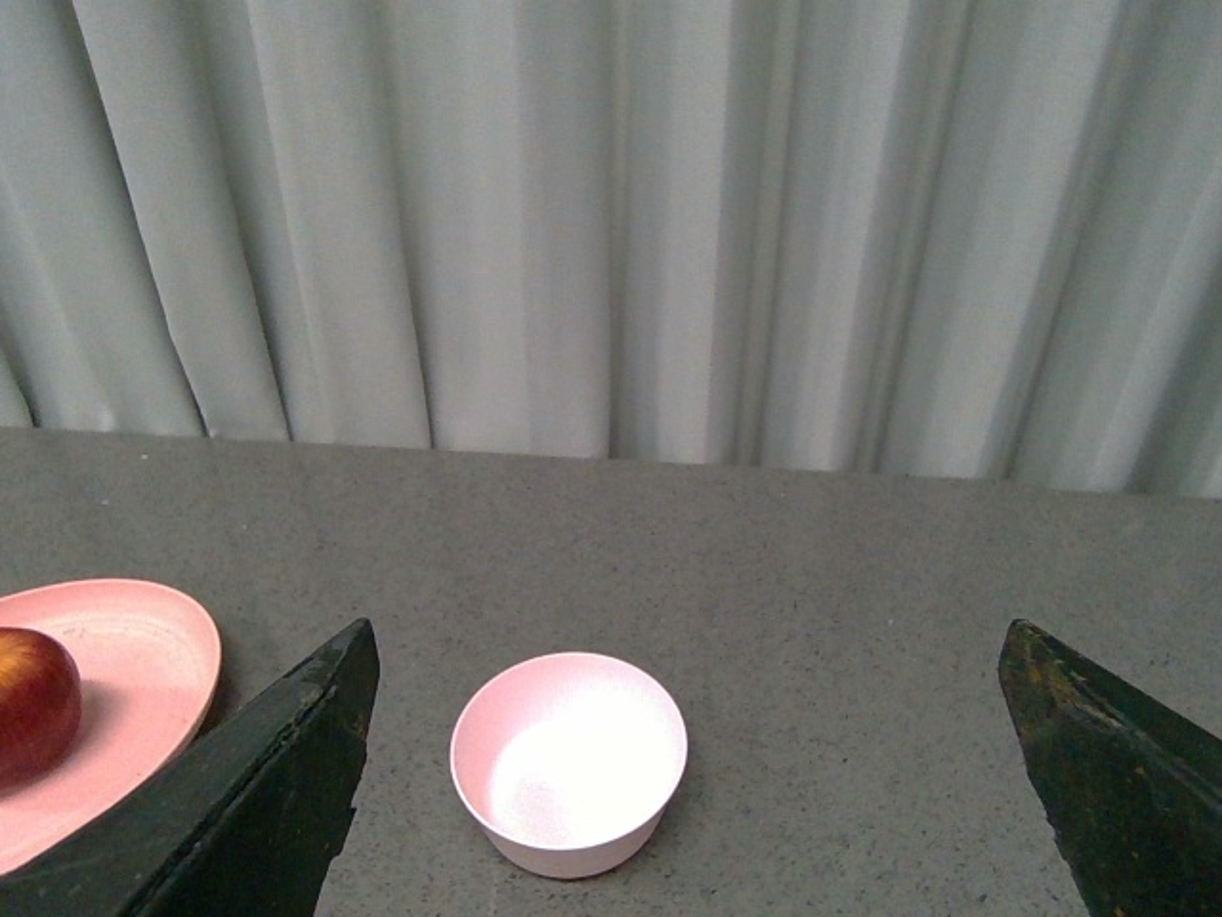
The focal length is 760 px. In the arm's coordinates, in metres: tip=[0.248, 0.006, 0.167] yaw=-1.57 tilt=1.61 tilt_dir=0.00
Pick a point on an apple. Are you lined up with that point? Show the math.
Apple: pixel (41, 679)
Where the gripper would land, going straight down: below the image
Error right in the image ≈ -0.309 m
Error up in the image ≈ 0.218 m
Image right, in the arm's axes = (cos(yaw), sin(yaw)) = (cos(-1.57), sin(-1.57)) = (0.001, -1.000)
Image up, in the arm's axes = (-sin(yaw), cos(yaw)) = (1.000, 0.001)
Move = error right × image right + error up × image up = -0.309 × (0.001, -1.000) + 0.218 × (1.000, 0.001) = (0.218, 0.309) m
New position = tip + move = (0.248, 0.006) + (0.218, 0.309) = (0.466, 0.315) m
Length of the move = √(0.218² + 0.309²) = 0.378 m
Lined up (within 0.02 m)? 0.378 ≥ 0.02, so no
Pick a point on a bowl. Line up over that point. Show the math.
Bowl: pixel (569, 744)
Where the gripper would land, going straight down: below the image
Error right in the image ≈ -0.037 m
Error up in the image ≈ 0.232 m
Image right, in the arm's axes = (cos(yaw), sin(yaw)) = (cos(-1.57), sin(-1.57)) = (0.001, -1.000)
Image up, in the arm's axes = (-sin(yaw), cos(yaw)) = (1.000, 0.001)
Move = error right × image right + error up × image up = -0.037 × (0.001, -1.000) + 0.232 × (1.000, 0.001) = (0.232, 0.037) m
New position = tip + move = (0.248, 0.006) + (0.232, 0.037) = (0.480, 0.043) m
Length of the move = √(0.232² + 0.037²) = 0.235 m
Lined up before moving (within 0.02 m)? 0.235 ≥ 0.02, so no
